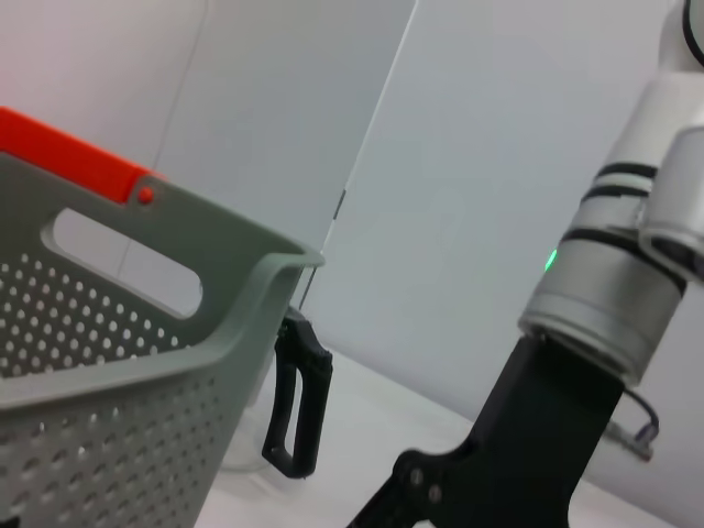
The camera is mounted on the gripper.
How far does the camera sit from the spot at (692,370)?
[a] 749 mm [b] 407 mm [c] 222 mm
a
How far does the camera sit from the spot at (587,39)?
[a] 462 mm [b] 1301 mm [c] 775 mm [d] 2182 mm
c
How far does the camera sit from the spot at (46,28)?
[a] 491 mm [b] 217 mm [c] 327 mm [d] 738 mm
a
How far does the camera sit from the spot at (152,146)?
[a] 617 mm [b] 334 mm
a
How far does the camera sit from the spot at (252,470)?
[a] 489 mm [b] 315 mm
a
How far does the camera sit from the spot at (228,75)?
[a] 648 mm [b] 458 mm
a
